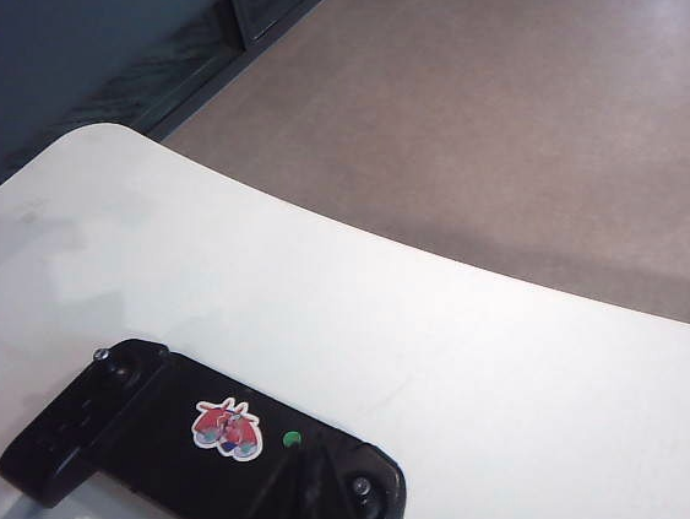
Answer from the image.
**Which sits closer to the camera, the point at column 397, row 65 or the black remote seen at column 150, row 432, in this frame?**
black remote seen at column 150, row 432

**Say whether the point at column 532, row 488 sits closer to the lens than the point at column 561, row 47 does. (Y/N)**
Y

**Please report the distance between the lens and the point at column 418, row 285. Use millimeters. Number only.**
419

**Say which is nearer to the lens: the point at column 684, row 7 or the point at column 213, row 514.**
point at column 213, row 514

**The point at column 651, row 201 closer than 2000 mm to the lens? (Y/N)**
Y

